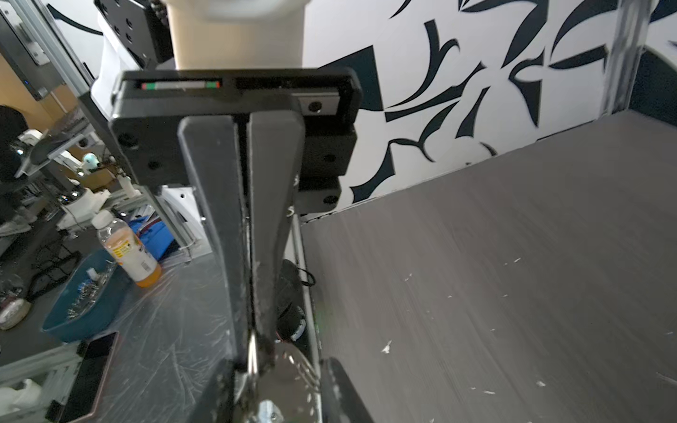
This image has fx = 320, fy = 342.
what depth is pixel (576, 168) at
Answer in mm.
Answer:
680 mm.
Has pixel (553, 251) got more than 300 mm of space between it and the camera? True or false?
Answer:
True.
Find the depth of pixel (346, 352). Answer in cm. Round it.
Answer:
51 cm.
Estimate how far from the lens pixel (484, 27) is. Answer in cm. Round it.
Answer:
66 cm.
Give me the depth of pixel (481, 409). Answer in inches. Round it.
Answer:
17 in.
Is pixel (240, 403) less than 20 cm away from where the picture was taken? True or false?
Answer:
True.
